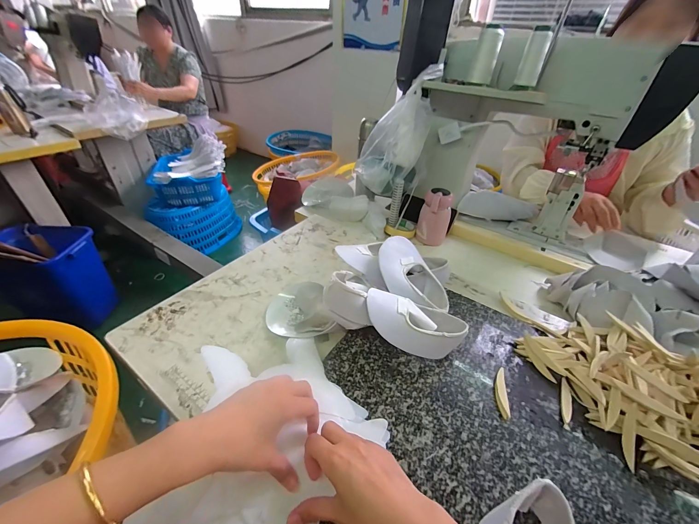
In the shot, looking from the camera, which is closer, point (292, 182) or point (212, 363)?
point (212, 363)

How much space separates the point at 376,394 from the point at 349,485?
0.497ft

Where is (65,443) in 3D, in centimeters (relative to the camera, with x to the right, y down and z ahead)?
(-38.9, 24.9, 40.8)

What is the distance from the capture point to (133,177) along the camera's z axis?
2281 millimetres

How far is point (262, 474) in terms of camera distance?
32.7cm

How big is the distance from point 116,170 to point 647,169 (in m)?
2.904

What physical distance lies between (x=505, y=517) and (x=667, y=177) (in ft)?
3.881

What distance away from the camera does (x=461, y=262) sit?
0.769 meters

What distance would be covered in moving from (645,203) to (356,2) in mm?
1990

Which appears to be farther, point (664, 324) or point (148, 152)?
point (148, 152)

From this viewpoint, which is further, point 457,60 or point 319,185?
point 319,185

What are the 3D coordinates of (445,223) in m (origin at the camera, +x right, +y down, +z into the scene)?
(0.252, -0.101, 0.784)

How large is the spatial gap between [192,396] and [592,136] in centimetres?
92.7

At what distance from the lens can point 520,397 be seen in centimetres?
42.7

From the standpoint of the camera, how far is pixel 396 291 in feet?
1.577

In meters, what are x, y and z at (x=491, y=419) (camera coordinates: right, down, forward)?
(0.191, 0.212, 0.401)

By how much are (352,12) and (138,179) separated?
1979 mm

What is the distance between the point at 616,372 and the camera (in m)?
0.426

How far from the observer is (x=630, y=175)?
0.957 meters

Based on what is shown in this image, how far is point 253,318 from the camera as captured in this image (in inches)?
21.33

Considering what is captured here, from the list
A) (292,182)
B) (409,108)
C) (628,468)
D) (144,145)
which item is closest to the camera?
(628,468)

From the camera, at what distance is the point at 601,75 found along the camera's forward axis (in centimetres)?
63.0

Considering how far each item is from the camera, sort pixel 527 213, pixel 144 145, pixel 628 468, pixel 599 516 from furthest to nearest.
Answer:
pixel 144 145 → pixel 527 213 → pixel 628 468 → pixel 599 516
